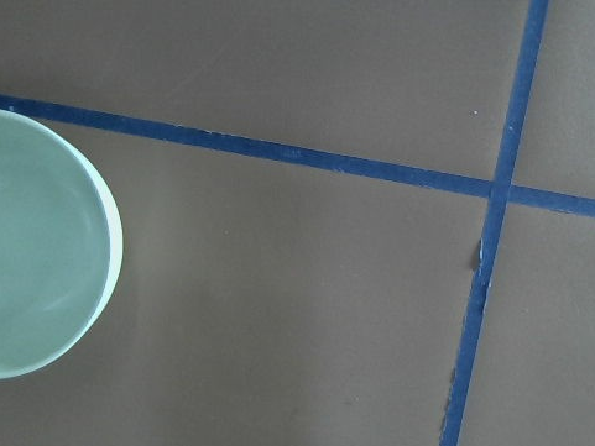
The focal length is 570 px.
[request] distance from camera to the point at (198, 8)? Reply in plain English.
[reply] I'd say 330 millimetres.
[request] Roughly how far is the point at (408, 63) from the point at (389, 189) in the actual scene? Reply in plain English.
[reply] Estimated: 71 millimetres.
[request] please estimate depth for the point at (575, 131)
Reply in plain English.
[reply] The depth is 312 millimetres.
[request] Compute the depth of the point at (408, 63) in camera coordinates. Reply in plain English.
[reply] Looks like 319 millimetres.
